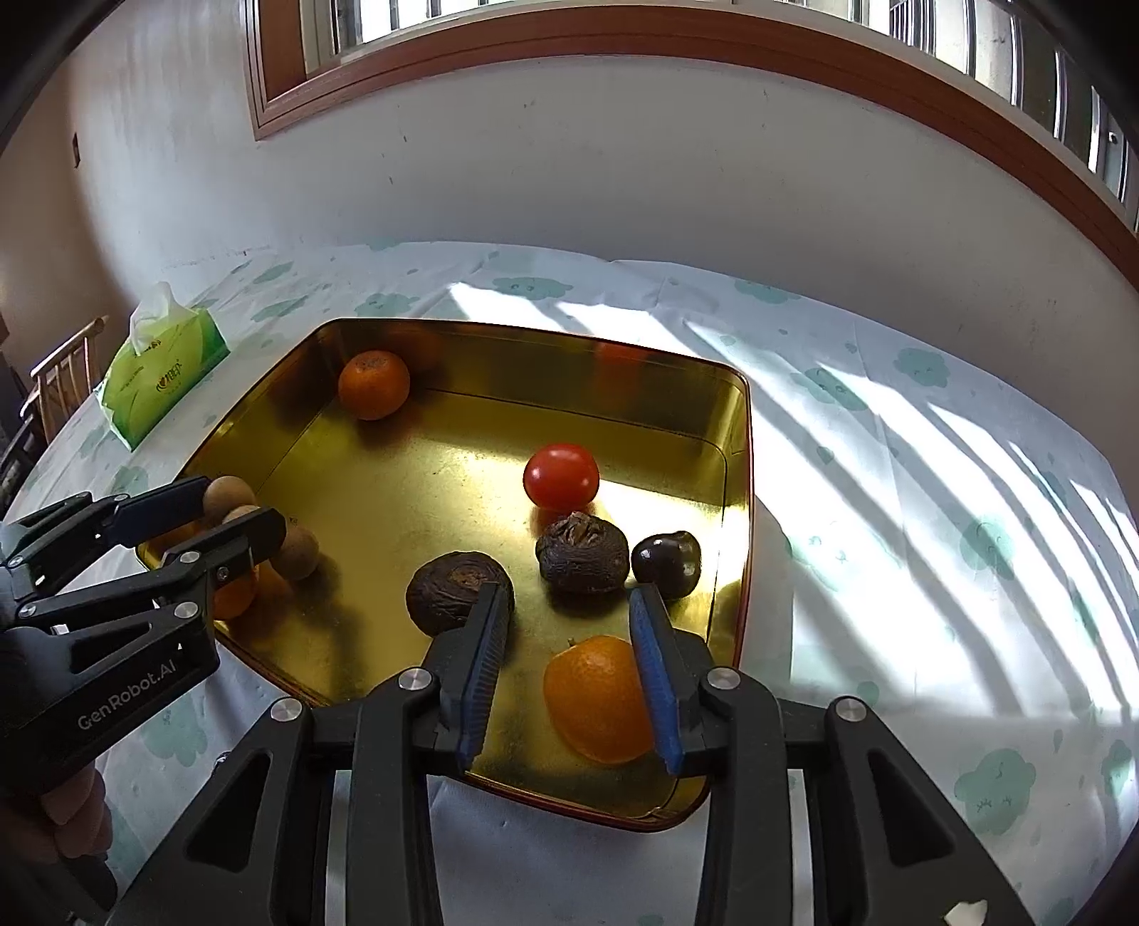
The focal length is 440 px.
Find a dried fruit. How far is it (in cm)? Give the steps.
Location: (583, 551)
Edge pixels: (535, 552), (628, 552)
Apparent size = 628 − 535 = 93 px
Actual size ≈ 3.4 cm
Depth = focal length × actual size / apparent size = 440 × 3.4 / 93 = 16.1 cm
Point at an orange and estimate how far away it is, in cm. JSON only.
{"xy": [591, 686], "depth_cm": 11.4}
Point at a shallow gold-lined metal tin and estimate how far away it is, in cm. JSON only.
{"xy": [393, 493], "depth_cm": 20.0}
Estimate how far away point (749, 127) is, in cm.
31.4
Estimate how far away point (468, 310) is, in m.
0.314
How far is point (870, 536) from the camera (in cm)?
17.8
